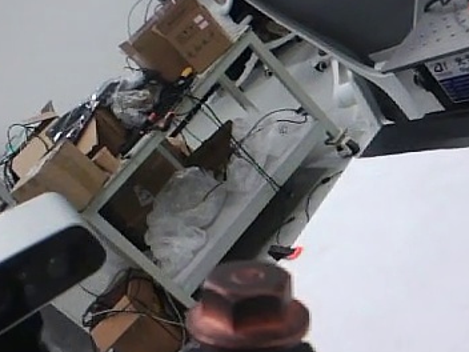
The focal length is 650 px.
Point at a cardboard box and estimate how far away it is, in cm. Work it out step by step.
Location: (64, 172)
Opposite edges: (36, 165), (84, 207)
Size in pixels = sqrt((84 - 36)**2 + (207 - 165)**2) = 64 px
Actual size ~ 19.3 cm
Depth = focal length * actual size / size in pixels = 650 * 19.3 / 64 = 196.0 cm
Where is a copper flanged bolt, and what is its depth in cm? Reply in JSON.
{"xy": [247, 310], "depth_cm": 9.6}
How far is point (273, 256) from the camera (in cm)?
77.7
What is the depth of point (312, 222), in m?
0.77
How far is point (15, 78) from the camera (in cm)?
334.0
